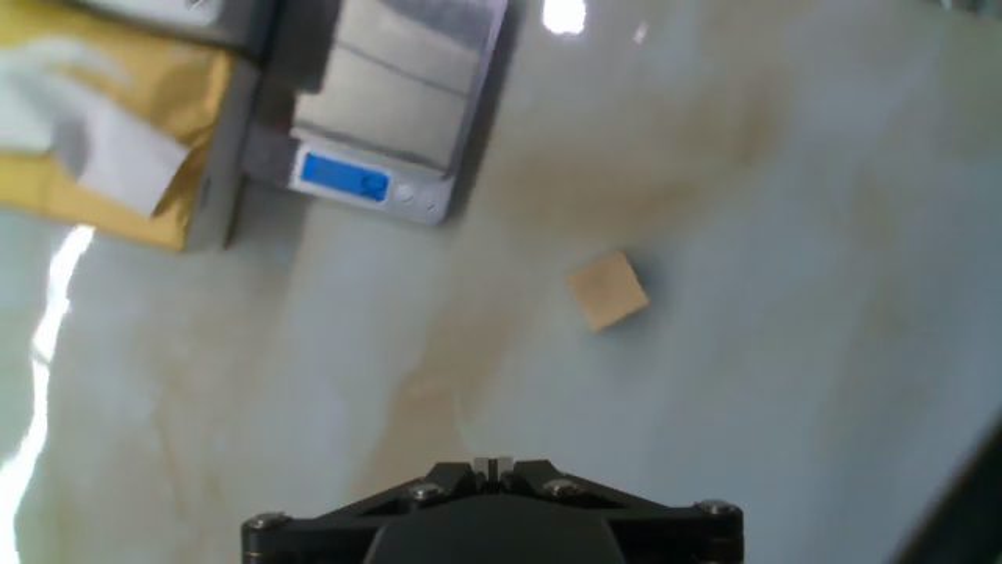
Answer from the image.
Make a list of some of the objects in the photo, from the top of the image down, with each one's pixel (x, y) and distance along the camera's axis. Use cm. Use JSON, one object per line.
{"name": "yellow tissue package", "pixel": [199, 97], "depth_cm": 30.9}
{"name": "silver digital scale", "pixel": [387, 129], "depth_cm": 35.0}
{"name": "white tissue", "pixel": [111, 152], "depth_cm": 29.6}
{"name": "small wooden cube", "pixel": [608, 290], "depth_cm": 34.8}

